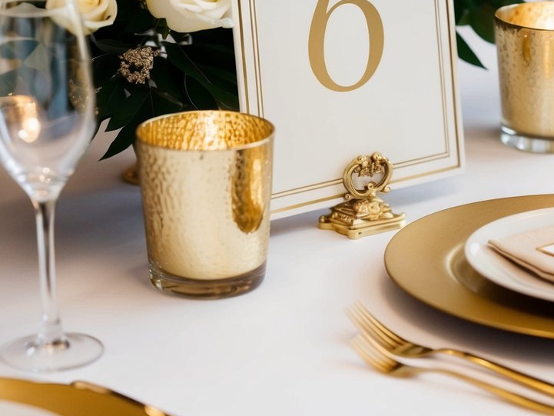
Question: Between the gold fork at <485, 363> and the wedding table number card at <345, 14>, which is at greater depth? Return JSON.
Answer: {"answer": "wedding table number card"}

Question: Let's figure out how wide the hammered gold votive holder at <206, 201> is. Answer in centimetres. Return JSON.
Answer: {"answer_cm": 5.8}

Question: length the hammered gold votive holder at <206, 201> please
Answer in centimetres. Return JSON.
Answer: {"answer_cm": 8.5}

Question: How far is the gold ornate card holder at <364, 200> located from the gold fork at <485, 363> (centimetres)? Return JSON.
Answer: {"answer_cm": 16.2}

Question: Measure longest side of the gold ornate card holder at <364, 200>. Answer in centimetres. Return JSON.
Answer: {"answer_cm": 4.5}

